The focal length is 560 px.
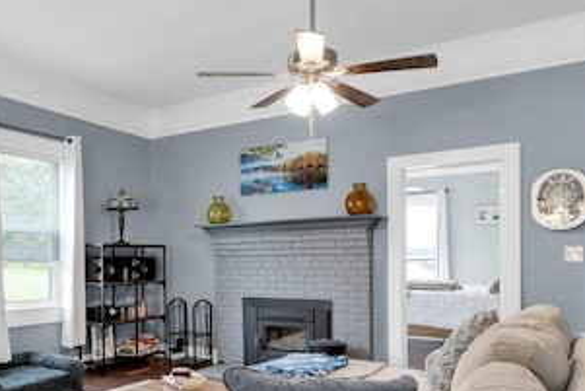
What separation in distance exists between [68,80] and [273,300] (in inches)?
115

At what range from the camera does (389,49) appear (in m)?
4.95

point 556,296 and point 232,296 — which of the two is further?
point 232,296

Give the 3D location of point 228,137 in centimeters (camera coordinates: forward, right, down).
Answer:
(606, -73, -61)

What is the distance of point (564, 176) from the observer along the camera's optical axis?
14.8 ft

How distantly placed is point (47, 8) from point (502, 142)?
11.7 ft

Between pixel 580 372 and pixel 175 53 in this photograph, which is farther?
pixel 175 53

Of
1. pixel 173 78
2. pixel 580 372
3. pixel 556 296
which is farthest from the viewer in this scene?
pixel 173 78

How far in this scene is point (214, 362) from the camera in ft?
18.8

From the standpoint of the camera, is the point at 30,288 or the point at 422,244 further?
the point at 422,244

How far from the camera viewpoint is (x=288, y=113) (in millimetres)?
5759

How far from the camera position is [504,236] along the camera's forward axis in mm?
4688

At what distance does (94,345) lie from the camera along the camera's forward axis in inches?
210

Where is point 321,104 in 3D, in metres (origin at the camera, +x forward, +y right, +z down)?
(3.28, 0.14, -0.50)

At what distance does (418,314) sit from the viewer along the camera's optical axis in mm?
6919

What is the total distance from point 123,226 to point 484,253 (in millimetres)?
5642

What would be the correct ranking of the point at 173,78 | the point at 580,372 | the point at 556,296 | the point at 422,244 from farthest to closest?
1. the point at 422,244
2. the point at 173,78
3. the point at 556,296
4. the point at 580,372

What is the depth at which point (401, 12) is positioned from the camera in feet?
14.0

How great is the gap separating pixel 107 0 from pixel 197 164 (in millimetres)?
2650

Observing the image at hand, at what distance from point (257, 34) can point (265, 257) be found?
2.19 m

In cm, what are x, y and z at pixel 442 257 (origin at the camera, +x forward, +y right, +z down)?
(910, 226, 102)

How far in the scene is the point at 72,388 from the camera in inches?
169

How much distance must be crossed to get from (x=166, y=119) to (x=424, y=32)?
9.99ft
